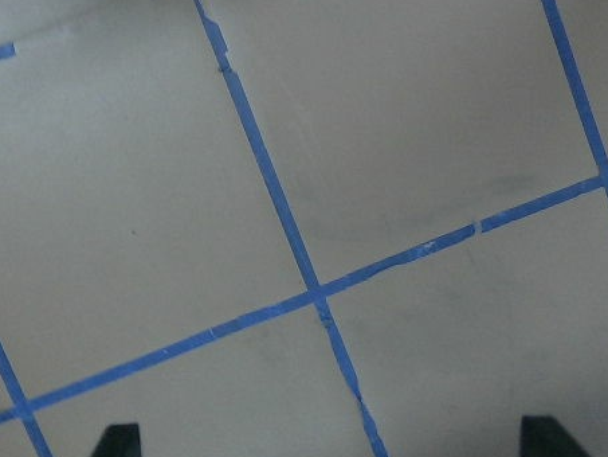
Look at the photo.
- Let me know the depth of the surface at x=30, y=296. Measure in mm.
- 457 mm
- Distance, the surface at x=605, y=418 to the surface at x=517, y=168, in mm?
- 211 mm
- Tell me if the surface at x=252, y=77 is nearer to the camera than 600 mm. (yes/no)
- Yes
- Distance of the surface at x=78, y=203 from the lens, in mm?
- 450 mm
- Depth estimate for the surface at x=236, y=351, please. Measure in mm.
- 473 mm
